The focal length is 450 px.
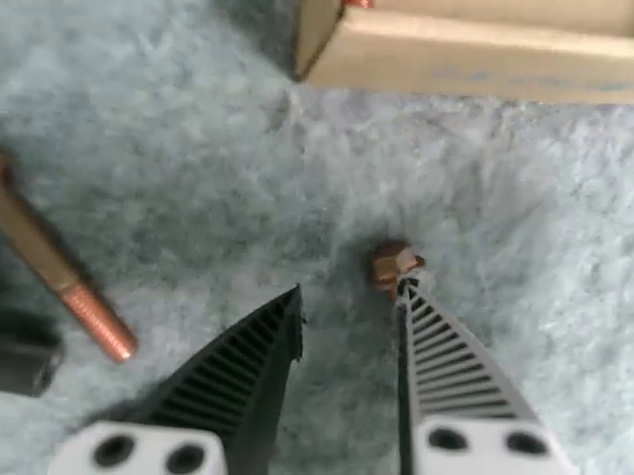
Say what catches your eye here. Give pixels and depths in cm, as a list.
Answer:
- grey carpet (515, 198): 15.9 cm
- bolt (396, 263): 14.2 cm

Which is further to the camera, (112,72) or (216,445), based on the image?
(112,72)

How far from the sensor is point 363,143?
146 mm

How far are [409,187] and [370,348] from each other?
0.186ft

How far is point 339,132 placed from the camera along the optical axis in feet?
0.473

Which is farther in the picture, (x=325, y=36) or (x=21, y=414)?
(x=21, y=414)

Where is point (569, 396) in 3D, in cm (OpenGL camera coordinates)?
(9.7, -6.0, -17.2)

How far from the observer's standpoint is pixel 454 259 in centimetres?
15.6

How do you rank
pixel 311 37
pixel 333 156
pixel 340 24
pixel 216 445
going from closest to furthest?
1. pixel 216 445
2. pixel 340 24
3. pixel 311 37
4. pixel 333 156

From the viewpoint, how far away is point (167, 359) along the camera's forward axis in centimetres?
14.0

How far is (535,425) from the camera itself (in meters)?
0.073

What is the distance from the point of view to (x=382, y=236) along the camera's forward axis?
0.150 meters

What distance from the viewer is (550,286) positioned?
0.542ft

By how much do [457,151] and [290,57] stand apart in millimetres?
64

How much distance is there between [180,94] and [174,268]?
53 mm

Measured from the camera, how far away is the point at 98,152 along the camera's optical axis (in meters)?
0.131

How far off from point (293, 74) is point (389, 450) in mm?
132

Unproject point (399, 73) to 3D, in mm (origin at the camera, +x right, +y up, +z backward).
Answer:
(24, 47, -127)
